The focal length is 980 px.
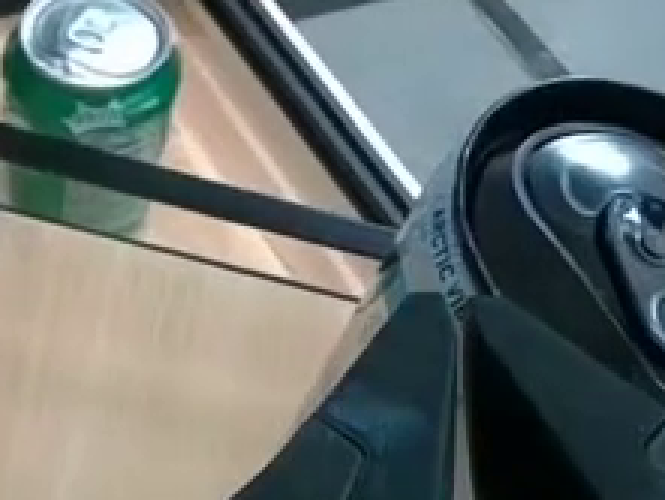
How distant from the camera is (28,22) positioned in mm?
351

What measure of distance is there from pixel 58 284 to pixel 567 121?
17.3cm

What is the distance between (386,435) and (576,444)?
0.045ft

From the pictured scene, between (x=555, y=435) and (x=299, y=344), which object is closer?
(x=555, y=435)

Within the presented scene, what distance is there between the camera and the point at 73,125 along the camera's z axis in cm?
35.0

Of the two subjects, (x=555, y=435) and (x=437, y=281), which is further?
(x=437, y=281)

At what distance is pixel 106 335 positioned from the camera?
0.27 meters

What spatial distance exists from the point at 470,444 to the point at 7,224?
0.21 metres

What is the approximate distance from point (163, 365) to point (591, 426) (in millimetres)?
204

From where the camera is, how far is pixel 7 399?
0.827 ft

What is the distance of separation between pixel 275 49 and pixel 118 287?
27.6 cm

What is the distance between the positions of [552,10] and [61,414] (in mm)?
1883

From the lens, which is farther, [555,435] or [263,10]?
[263,10]

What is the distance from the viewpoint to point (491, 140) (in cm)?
13.5

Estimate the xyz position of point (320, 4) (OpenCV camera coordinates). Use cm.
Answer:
(-2.1, -46.3, 182.2)

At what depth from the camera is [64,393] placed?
25.7 centimetres

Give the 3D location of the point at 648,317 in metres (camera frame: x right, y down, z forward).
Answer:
(0.040, 0.008, 0.122)

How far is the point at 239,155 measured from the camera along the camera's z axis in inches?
19.17

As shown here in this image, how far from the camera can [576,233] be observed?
5.05 inches

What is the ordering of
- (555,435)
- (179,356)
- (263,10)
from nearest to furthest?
(555,435) → (179,356) → (263,10)

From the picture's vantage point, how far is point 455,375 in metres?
0.09

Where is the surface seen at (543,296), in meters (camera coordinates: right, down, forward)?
(0.026, 0.006, 0.122)

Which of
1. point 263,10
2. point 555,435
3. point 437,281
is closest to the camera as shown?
point 555,435
